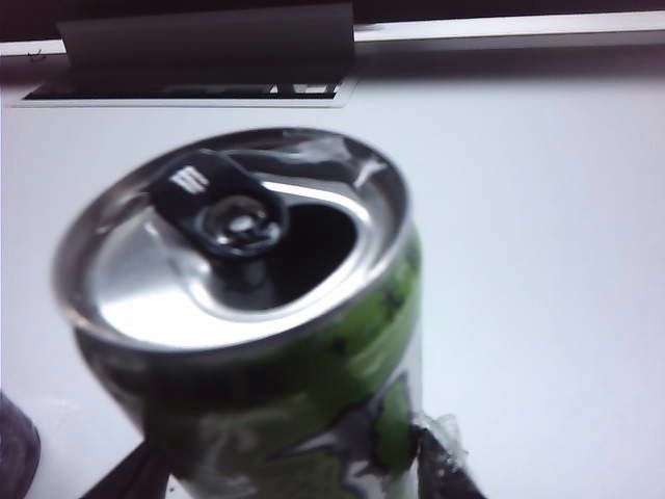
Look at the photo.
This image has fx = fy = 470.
Distance from camera to the spot at pixel (91, 401): does it exceed 30 centimetres?
Answer:
No
Distance from camera to the spot at pixel (386, 112): does it exceed 26 centimetres?
Answer:
Yes
Distance from camera to the spot at pixel (230, 32): does it exceed 100 centimetres?
Answer:
No
Distance from camera to the spot at pixel (229, 87): does it exceed 120 centimetres?
Answer:
No
